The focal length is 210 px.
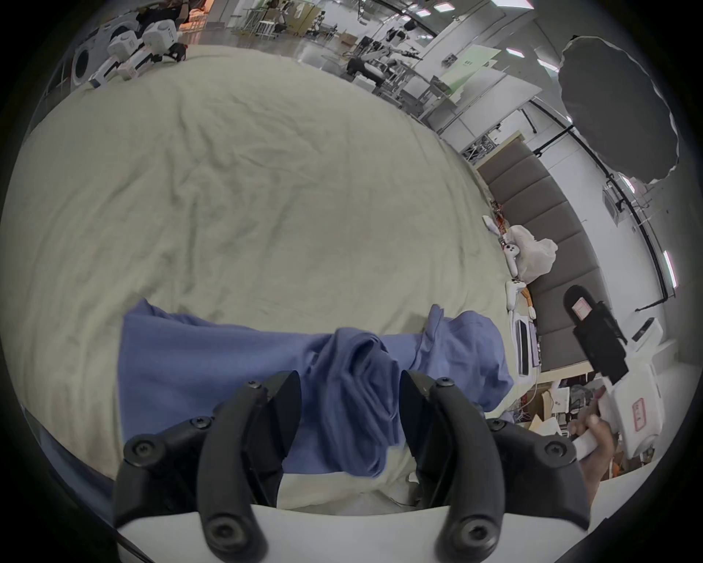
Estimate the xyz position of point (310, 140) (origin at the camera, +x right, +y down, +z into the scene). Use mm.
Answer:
(-69, -237, 293)

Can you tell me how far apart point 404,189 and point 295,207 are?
9.80 inches

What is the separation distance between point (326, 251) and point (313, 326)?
0.277ft

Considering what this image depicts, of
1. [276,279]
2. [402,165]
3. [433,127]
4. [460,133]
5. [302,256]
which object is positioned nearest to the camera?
[276,279]

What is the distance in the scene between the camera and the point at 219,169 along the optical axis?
189mm

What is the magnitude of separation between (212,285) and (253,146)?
0.206 metres

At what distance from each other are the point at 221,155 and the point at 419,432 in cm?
32.3

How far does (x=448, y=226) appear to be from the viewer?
1.381ft

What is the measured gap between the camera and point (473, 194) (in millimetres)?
655

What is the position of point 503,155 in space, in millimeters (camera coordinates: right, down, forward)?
(833, -696, 802)

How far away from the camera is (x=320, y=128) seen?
0.325 meters

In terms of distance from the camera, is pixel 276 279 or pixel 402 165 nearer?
pixel 276 279

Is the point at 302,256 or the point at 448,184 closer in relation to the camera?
the point at 302,256

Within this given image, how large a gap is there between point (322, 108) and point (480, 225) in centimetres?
55.5

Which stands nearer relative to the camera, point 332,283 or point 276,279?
point 276,279

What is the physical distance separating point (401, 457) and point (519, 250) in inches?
30.28

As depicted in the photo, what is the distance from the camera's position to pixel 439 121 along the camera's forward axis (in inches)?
107.10

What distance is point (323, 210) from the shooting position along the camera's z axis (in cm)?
24.6

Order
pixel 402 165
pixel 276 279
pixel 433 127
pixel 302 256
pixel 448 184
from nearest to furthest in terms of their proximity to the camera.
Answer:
pixel 276 279 → pixel 302 256 → pixel 402 165 → pixel 448 184 → pixel 433 127

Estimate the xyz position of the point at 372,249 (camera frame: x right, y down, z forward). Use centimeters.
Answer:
(2.6, -4.2, 26.6)

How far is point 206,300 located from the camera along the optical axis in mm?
144

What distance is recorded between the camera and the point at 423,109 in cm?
319.5

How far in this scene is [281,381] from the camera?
0.096m
